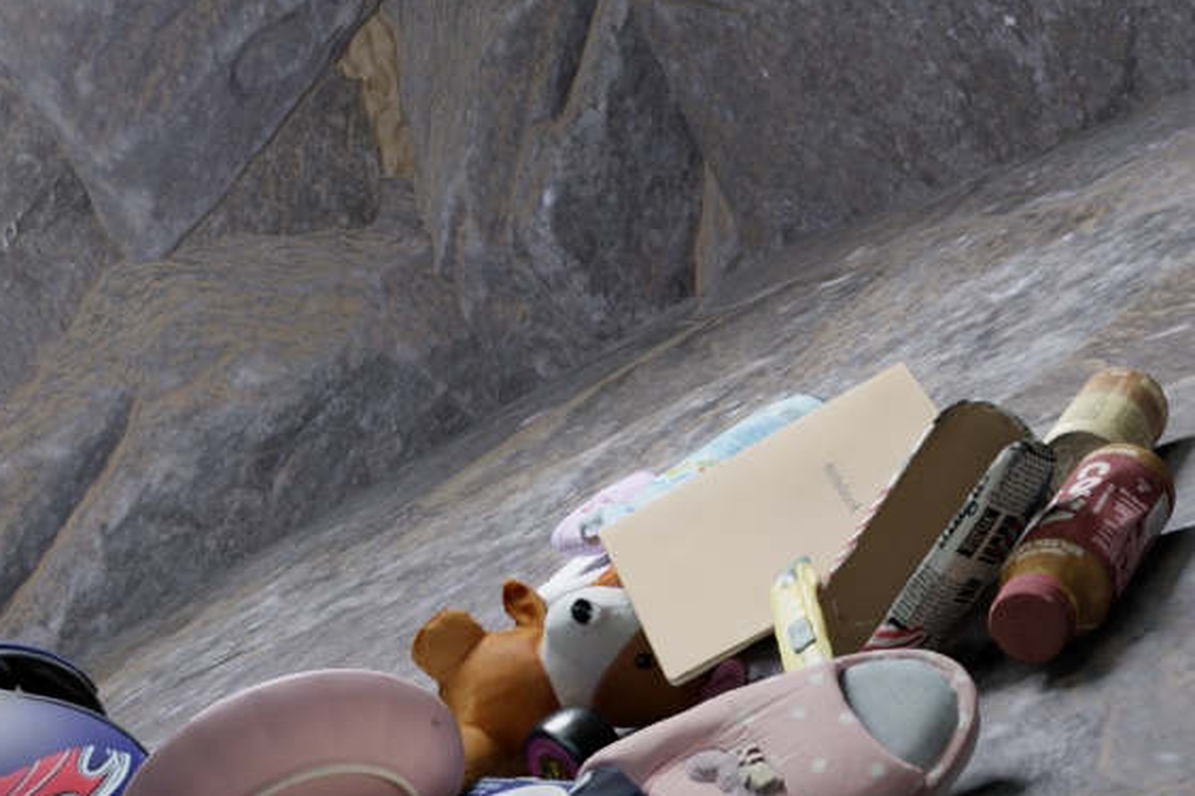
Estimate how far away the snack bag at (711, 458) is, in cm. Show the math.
Edge pixels: (578, 531), (806, 394)
Actual size ≈ 17.8 cm
Apparent size = sqrt((806 - 578)^2 + (531 - 394)^2) = 266 px
Focal length ≈ 1950 px
Distance from the camera = focal length * actual size / apparent size = 1950 * 17.8 / 266 = 130.5 cm
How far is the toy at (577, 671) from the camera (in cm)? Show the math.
Edge pixels: (464, 773), (742, 666)
Actual size ≈ 17.8 cm
Apparent size = sqrt((742 - 464)^2 + (773 - 666)^2) = 298 px
Distance from the camera = focal length * actual size / apparent size = 1950 * 17.8 / 298 = 116.5 cm
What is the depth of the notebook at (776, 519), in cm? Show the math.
Edge pixels: (628, 592), (937, 414)
Actual size ≈ 20.2 cm
Apparent size = sqrt((937 - 628)^2 + (592 - 414)^2) = 357 px
Distance from the camera = focal length * actual size / apparent size = 1950 * 20.2 / 357 = 110.3 cm
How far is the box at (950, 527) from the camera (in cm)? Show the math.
Edge pixels: (1010, 411), (839, 654)
Actual size ≈ 15.2 cm
Apparent size = sqrt((1010 - 839)^2 + (654 - 411)^2) = 297 px
Distance from the camera = focal length * actual size / apparent size = 1950 * 15.2 / 297 = 99.8 cm
